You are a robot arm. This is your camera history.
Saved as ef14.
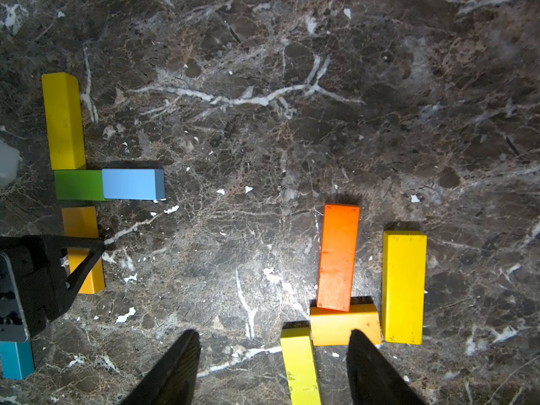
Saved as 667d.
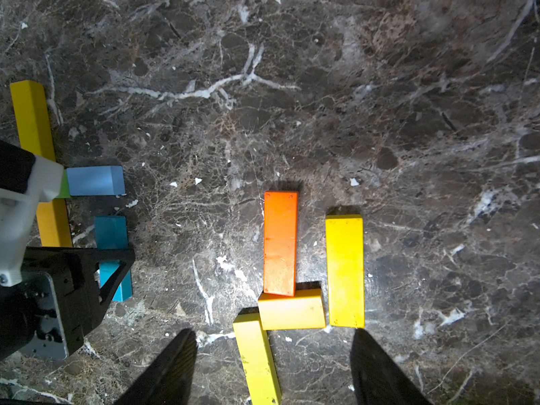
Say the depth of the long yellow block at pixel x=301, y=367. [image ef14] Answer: 8.4 inches.
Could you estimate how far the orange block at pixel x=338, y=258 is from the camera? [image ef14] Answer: 7.8 inches.
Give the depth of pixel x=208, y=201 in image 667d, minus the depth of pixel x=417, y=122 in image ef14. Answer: 1.6 inches.
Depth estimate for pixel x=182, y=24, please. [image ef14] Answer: 8.6 inches.
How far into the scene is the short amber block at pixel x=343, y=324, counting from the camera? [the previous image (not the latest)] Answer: 8.0 inches.
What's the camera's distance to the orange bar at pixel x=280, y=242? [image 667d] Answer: 8.0 inches.
